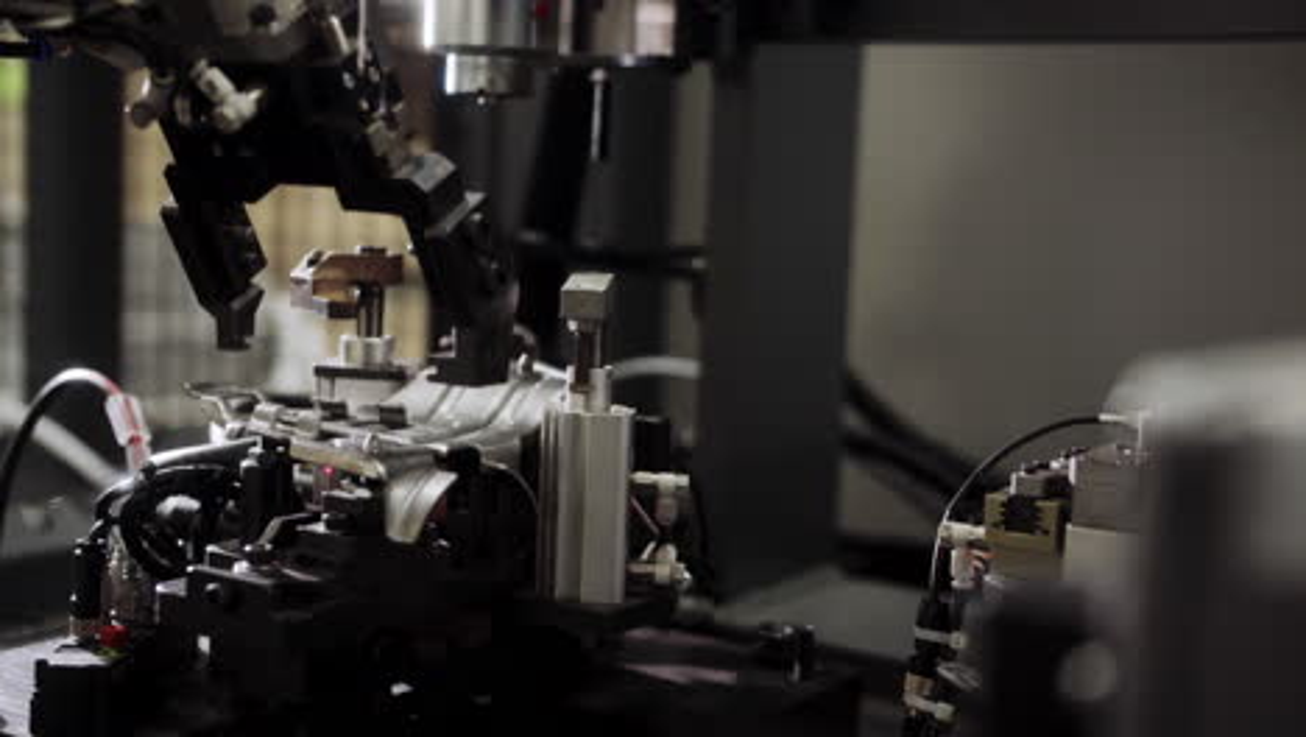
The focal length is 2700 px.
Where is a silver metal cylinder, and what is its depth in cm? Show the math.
Position in the image: (584, 503)
Opposite edges: (581, 601), (590, 411)
Size in pixels = √((590 - 581)² + (601 - 411)²) = 190 px
Actual size ≈ 10.0 cm
Depth = focal length × actual size / size in pixels = 2700 × 10.0 / 190 = 142.1 cm
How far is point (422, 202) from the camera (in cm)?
142.8
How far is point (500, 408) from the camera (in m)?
1.49
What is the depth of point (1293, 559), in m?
0.94
